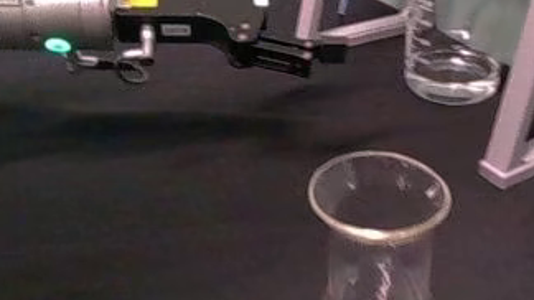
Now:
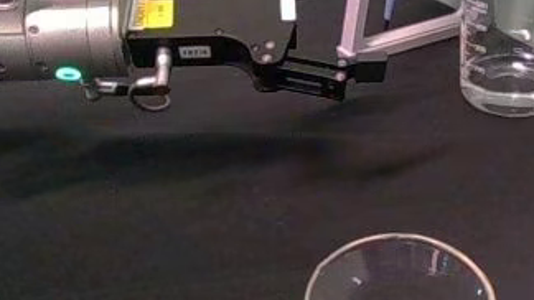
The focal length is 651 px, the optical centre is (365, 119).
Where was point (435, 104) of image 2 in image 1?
[383, 93]
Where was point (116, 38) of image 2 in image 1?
[105, 13]
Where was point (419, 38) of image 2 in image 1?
[369, 34]
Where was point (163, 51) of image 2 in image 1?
[148, 28]
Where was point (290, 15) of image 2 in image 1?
[263, 1]
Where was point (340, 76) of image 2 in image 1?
[307, 55]
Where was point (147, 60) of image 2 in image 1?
[131, 35]
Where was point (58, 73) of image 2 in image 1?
[48, 44]
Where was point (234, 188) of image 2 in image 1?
[201, 160]
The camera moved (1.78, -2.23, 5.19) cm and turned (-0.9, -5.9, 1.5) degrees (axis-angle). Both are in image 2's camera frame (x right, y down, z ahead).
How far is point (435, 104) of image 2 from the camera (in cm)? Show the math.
In image 1: (383, 93)
Lens distortion: small
Without the rotation = (383, 93) rotated by (0.9, 5.9, -1.5) degrees = (450, 81)
Shift in y = 81 - 104 = -23 px
Pixels from centre = 81 - 119 = -38 px
Depth = (focal length × move down - pixels from centre × move ahead) / shift = (651 × (-2.23) - (-38) × 5.19) / (-23) = (-1451.73 - (-197.22)) / (-23) = -1254.51 / (-23) = 54.5 cm
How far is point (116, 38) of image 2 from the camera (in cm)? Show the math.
In image 1: (105, 13)
Lens distortion: small
Without the rotation = (105, 13) rotated by (0.9, 5.9, -1.5) degrees = (177, 12)
Shift in x = 177 - 116 = 61 px
Pixels from centre = 177 - 365 = -188 px
Depth = (focal length × move right - pixels from centre × move ahead) / shift = (651 × 1.78 - (-188) × 5.19) / 61 = (1158.78 - (-975.72)) / 61 = 2134.5 / 61 = 35.0 cm
